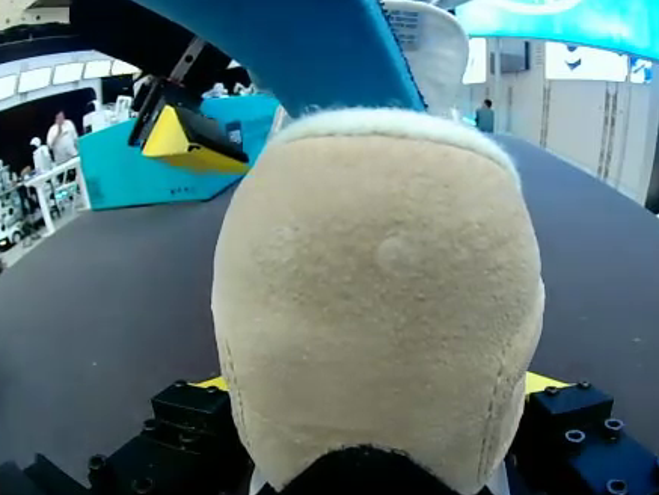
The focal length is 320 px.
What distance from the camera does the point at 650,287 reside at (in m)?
0.16

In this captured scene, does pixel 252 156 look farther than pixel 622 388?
Yes

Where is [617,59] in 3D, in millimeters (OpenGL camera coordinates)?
(2885, 2030, -1843)

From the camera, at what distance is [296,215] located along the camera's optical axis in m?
0.05

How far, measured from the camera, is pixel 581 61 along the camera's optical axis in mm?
2488

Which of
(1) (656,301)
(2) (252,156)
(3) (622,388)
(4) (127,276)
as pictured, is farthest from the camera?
(2) (252,156)

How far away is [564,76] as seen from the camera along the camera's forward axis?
294.6 cm

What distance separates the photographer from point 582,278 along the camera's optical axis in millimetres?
187

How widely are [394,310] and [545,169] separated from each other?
57.8cm

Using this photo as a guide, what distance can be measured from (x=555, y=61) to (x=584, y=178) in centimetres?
450.2

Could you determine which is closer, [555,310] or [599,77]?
[555,310]

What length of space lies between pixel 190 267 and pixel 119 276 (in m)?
0.08

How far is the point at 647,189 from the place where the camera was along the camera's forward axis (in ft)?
3.55

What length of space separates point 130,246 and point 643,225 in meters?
0.61

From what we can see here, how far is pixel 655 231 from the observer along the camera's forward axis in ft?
0.76

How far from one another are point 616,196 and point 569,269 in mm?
298

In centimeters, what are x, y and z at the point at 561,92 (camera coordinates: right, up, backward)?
(314.9, 222.3, -320.4)

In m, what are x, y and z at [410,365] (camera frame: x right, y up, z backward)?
(0.013, -0.019, -0.048)

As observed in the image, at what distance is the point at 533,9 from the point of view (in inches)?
34.78

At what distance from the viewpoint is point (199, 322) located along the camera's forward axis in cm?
19.5

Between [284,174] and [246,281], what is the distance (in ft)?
0.07

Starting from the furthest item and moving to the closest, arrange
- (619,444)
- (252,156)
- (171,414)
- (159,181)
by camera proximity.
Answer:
(252,156) → (159,181) → (171,414) → (619,444)

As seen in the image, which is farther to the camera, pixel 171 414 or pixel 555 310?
pixel 555 310
